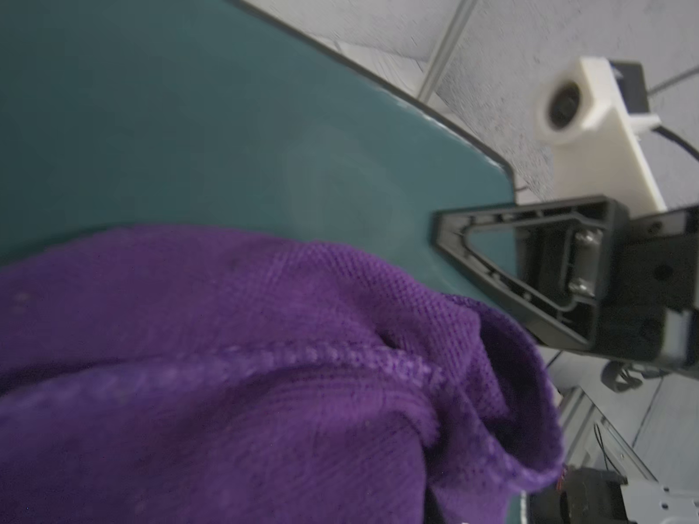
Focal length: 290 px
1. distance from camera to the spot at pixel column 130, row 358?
I'd say 50 millimeters.
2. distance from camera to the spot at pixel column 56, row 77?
I'd say 69 millimeters.
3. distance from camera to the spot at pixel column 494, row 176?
I'd say 129 millimeters.
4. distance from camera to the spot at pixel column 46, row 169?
I'd say 65 millimeters.
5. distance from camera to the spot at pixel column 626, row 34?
I'd say 452 millimeters.
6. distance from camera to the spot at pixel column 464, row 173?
I'd say 124 millimeters.
